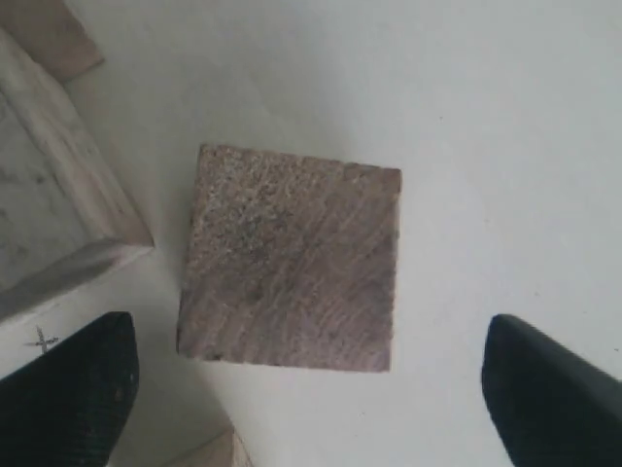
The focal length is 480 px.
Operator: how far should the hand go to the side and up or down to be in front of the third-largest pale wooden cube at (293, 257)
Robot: Slide 0.003 m to the left and 0.023 m up.
